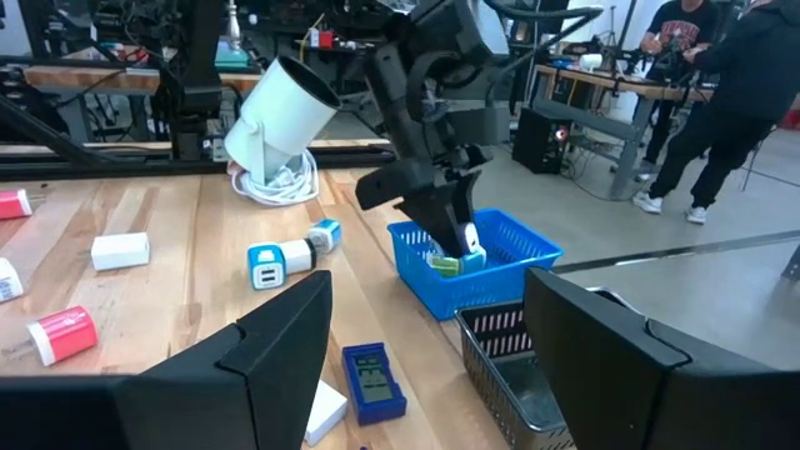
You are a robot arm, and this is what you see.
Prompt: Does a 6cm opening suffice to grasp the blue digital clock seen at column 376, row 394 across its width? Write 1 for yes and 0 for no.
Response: 1

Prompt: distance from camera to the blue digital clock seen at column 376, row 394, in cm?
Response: 29.6cm

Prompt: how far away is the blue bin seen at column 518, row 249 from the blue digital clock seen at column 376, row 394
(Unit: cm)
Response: 24.4cm

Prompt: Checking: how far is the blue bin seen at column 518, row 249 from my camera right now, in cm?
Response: 46.2cm

